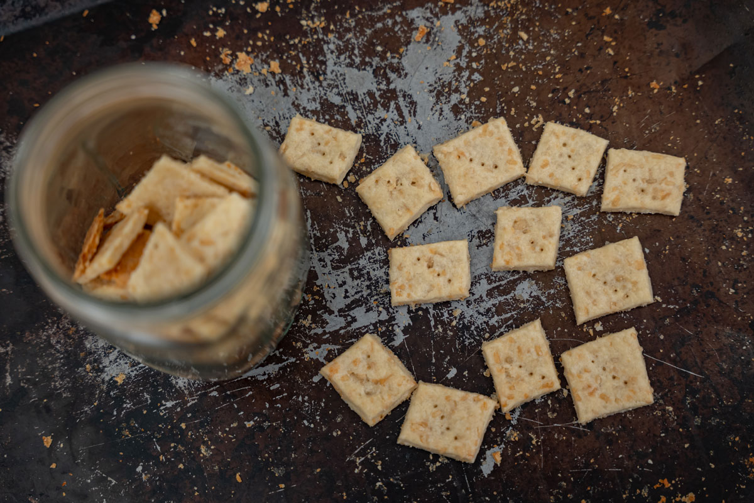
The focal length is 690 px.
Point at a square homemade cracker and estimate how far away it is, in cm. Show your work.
Location: (166, 190)
Edge pixels: (115, 205), (224, 187)
Size in the image = sqrt((224 - 115)^2 + (205 - 187)^2) = 110 px
Physical size ≈ 3.6 cm
Depth = focal length * physical size / size in the image = 690 * 3.6 / 110 = 22.6 cm
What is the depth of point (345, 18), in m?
0.298
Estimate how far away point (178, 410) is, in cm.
28.8
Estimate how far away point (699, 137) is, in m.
0.296
